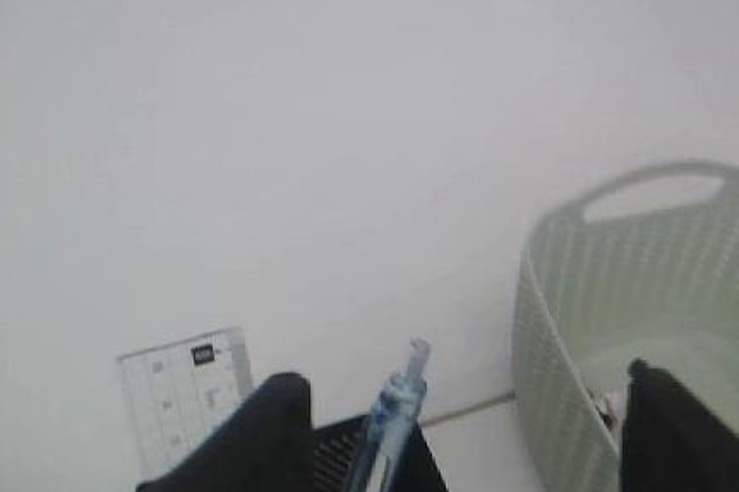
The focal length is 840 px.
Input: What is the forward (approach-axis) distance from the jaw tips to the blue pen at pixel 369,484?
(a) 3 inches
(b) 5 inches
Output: a
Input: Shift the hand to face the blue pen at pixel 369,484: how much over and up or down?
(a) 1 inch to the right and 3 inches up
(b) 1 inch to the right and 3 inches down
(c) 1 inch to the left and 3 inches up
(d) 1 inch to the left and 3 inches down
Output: d
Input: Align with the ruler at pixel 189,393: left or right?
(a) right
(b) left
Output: b
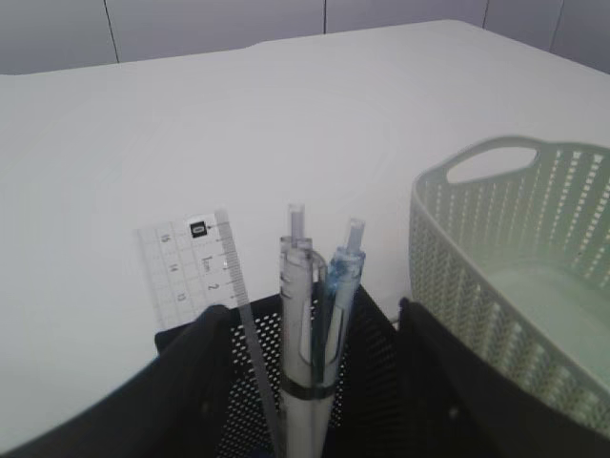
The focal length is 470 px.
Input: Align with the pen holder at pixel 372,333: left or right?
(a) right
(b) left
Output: a
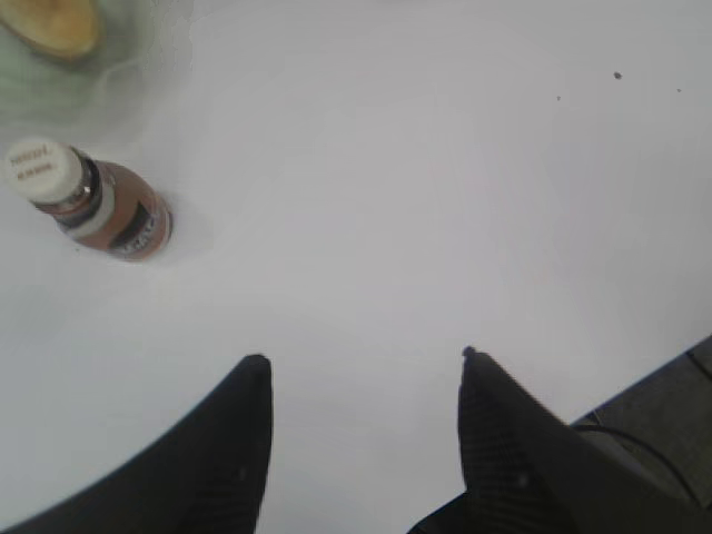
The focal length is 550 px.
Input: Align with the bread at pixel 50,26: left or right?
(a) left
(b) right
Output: a
